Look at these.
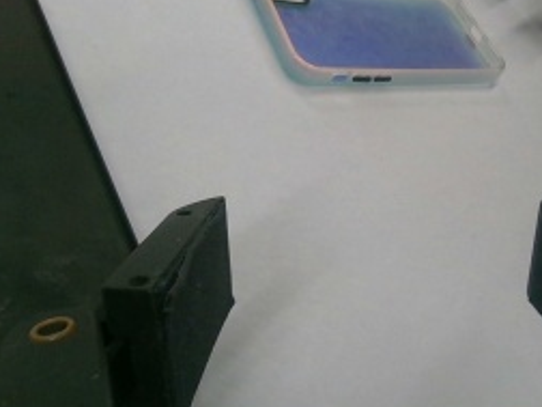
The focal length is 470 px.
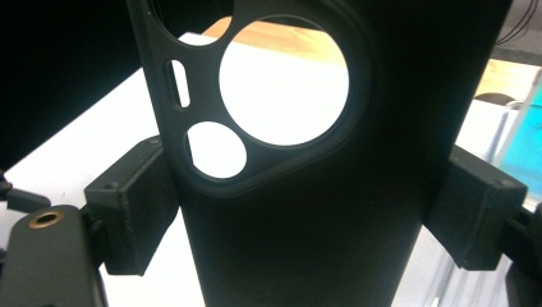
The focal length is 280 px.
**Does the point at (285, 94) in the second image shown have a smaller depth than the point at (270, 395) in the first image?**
no

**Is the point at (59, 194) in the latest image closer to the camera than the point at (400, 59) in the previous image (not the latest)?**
no

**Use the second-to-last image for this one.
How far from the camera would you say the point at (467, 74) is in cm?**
25.6

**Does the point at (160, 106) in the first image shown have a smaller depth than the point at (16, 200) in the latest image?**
yes

